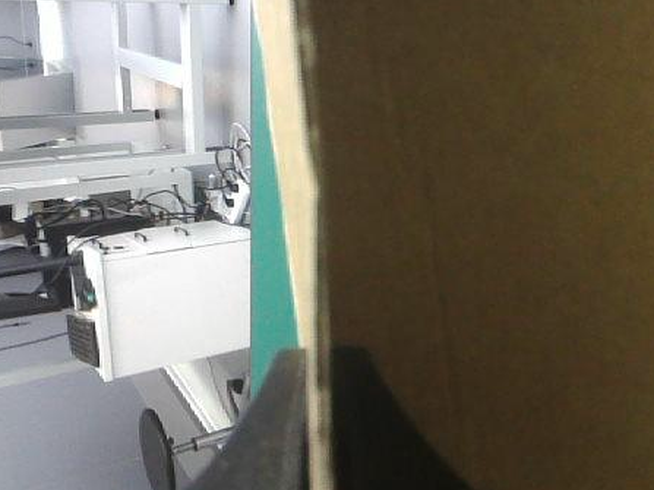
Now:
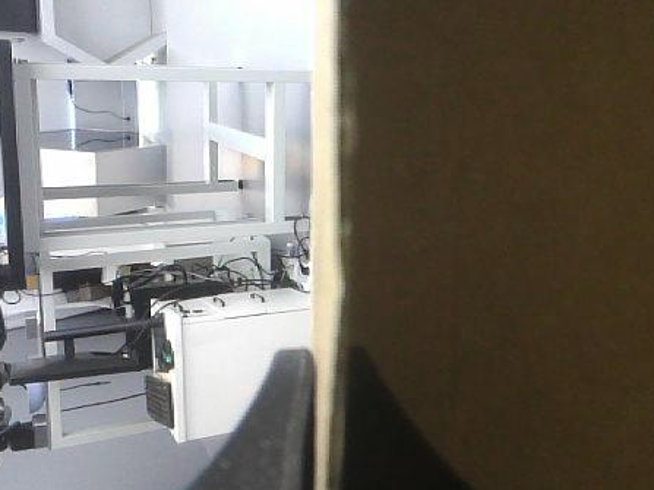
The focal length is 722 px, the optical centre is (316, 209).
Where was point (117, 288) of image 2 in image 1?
[30, 226]
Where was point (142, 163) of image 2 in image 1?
[48, 92]
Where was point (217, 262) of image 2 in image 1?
[136, 196]
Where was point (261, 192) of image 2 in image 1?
[179, 122]
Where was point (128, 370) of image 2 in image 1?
[47, 311]
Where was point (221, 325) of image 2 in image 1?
[144, 261]
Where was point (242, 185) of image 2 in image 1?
[158, 114]
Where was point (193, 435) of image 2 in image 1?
[121, 372]
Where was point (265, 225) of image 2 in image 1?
[185, 157]
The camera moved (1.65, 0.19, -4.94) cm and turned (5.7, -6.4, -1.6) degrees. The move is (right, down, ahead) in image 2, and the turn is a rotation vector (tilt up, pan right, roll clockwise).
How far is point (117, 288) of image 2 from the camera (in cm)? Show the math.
Same point in image 1: (30, 226)
Lens distortion: small
With the camera's turn undone = (30, 226) rotated by (-5.7, 6.4, 1.6) degrees = (117, 290)
Disparity in y = 290 − 288 = 2 px, too small to triangulate
Depth ≈ 288.4 cm
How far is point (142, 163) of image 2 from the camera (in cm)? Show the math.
Same point in image 1: (48, 92)
Lens distortion: small
With the camera's turn undone = (48, 92) rotated by (-5.7, 6.4, 1.6) degrees = (141, 162)
Disparity in x = 141 − 142 = -1 px, too small to triangulate
Depth ≈ 465.6 cm
